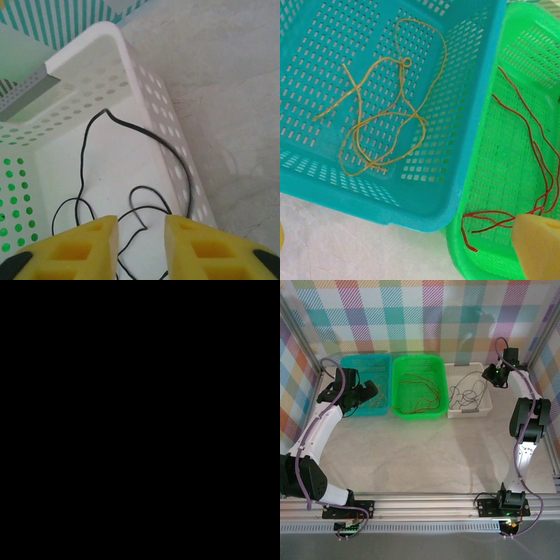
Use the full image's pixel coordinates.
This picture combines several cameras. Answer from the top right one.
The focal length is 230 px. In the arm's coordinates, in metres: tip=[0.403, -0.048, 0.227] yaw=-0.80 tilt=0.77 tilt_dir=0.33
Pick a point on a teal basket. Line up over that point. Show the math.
Teal basket: at (387, 210)
Spot straight below the gripper: (348, 210)
Offset right in the picture ≈ 0.033 m
Offset up in the picture ≈ -0.001 m
Picture right, in the arm's axes = (cos(yaw), sin(yaw)) = (cos(-0.80), sin(-0.80)) = (0.697, -0.717)
Picture up, in the arm's axes = (-sin(yaw), cos(yaw)) = (0.717, 0.697)
Move = offset right · picture right + offset up · picture up = 0.033 · (0.697, -0.717) + (-0.001) · (0.717, 0.697) = (0.022, -0.024) m
Goal = tip + move = (0.403, -0.048) + (0.022, -0.024) = (0.425, -0.072) m
Length of the move = √(0.022² + (-0.024)²) = 0.033 m
Lined up before the move (within 0.02 m)? 0.033 ≥ 0.02, so no
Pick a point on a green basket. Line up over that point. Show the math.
Green basket: at (474, 192)
Spot straight below the gripper: (348, 210)
Offset right in the picture ≈ 0.208 m
Offset up in the picture ≈ 0.013 m
Picture right, in the arm's axes = (cos(yaw), sin(yaw)) = (cos(-0.80), sin(-0.80)) = (0.697, -0.717)
Picture up, in the arm's axes = (-sin(yaw), cos(yaw)) = (0.717, 0.697)
Move = offset right · picture right + offset up · picture up = 0.208 · (0.697, -0.717) + 0.013 · (0.717, 0.697) = (0.154, -0.140) m
Goal = tip + move = (0.403, -0.048) + (0.154, -0.140) = (0.557, -0.188) m
Length of the move = √(0.154² + (-0.140)²) = 0.208 m
Lined up before the move (within 0.02 m)? 0.208 ≥ 0.02, so no
